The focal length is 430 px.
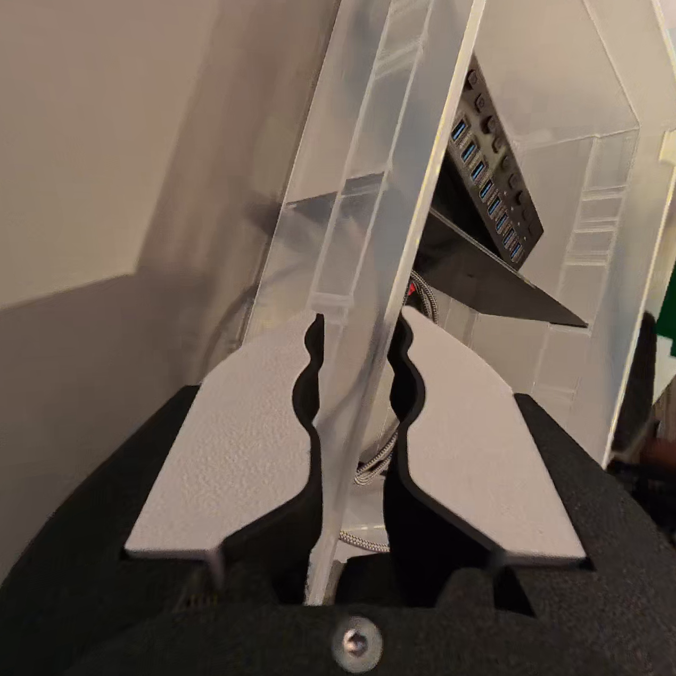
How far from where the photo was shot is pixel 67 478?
165 millimetres

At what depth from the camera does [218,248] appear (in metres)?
0.189

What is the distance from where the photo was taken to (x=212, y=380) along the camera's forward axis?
98mm

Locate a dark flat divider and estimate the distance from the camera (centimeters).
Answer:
[509, 291], 23.9 centimeters

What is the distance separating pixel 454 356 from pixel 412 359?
1.0 cm

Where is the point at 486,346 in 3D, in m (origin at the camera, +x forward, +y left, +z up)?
(0.303, -0.108, -0.007)

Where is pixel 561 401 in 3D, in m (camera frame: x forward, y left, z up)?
(0.270, -0.147, -0.041)

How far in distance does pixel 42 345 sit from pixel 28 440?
0.034 metres

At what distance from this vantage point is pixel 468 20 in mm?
125

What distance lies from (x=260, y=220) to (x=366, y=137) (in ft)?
0.216

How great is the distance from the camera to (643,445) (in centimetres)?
314.0

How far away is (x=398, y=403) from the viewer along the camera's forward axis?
0.350 feet

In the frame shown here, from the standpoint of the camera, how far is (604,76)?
23.8cm

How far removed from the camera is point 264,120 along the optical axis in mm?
194

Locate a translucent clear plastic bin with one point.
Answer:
(559, 64)
